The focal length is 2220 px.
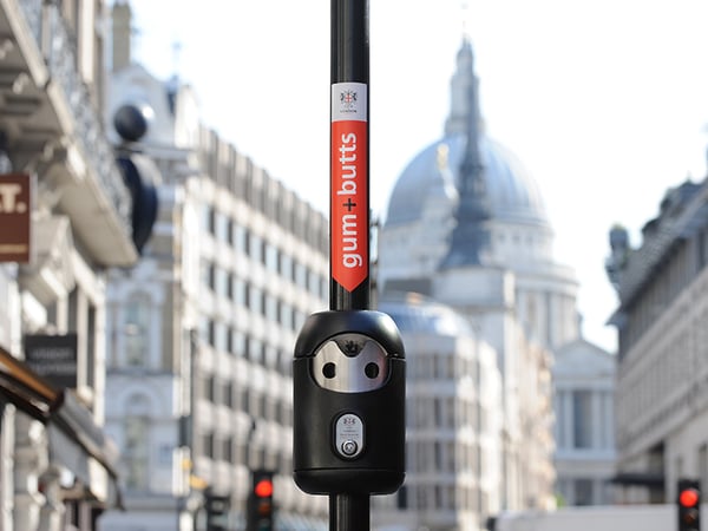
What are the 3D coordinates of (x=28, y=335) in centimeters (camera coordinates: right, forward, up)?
(-423, 2892, -91)

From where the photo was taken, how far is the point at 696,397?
75.4 meters

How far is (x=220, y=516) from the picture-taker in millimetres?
43344

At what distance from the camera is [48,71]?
25578 mm

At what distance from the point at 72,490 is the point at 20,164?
24.0ft

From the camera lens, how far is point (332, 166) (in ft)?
28.1

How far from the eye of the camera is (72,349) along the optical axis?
28828mm

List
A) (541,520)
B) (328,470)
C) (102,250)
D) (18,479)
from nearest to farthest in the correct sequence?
(328,470) < (18,479) < (102,250) < (541,520)

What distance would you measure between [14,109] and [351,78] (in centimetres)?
1802

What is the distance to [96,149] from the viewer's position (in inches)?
1288

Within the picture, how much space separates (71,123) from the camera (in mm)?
28391

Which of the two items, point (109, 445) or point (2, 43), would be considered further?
point (109, 445)

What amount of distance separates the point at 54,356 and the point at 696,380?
162ft

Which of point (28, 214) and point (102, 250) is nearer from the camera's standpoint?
point (28, 214)

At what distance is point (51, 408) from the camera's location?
1908 cm

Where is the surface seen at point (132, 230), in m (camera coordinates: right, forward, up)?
(-4.01, 40.28, 0.63)

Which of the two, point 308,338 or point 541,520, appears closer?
point 308,338

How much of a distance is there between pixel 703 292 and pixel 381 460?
66.5 m

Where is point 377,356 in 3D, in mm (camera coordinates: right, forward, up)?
(88, 8523, -351)

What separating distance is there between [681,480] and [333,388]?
26766 millimetres

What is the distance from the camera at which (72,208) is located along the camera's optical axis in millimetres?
34188

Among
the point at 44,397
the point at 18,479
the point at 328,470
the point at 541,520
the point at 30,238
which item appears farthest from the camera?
the point at 541,520

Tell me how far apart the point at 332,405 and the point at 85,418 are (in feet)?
56.0
